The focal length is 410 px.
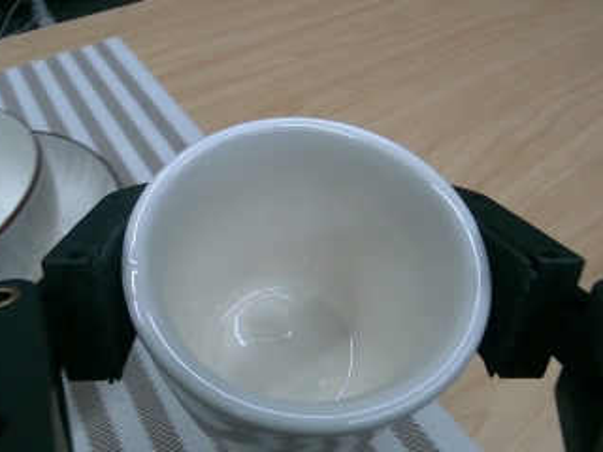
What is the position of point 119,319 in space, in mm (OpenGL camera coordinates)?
(-36, -19, -78)

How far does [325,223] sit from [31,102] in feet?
1.02

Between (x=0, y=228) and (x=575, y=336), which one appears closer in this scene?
(x=575, y=336)

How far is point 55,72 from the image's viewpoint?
0.33 m

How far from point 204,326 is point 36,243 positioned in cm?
10.5

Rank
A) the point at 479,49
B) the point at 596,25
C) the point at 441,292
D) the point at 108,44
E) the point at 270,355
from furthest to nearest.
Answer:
the point at 596,25, the point at 479,49, the point at 108,44, the point at 270,355, the point at 441,292

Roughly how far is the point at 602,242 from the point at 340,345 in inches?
8.81

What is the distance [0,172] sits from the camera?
19.6 cm

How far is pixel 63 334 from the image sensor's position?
72 mm

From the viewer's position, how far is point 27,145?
0.595 ft

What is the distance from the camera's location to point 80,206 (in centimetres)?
23.2

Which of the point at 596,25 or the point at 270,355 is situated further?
the point at 596,25

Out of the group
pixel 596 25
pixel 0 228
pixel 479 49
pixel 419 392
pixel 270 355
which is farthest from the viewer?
pixel 596 25

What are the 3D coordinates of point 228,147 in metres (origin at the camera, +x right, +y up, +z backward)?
(-0.017, 0.018, -0.094)

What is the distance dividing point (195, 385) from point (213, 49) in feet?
1.20

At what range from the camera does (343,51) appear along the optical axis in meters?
0.38

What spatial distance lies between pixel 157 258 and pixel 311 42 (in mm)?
355

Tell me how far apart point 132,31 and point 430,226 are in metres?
0.40

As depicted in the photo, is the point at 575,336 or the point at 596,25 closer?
the point at 575,336

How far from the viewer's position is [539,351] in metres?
0.08

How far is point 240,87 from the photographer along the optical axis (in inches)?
13.15

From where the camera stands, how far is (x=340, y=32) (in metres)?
0.40

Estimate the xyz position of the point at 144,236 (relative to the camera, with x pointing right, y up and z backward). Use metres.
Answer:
(-0.031, -0.002, -0.079)
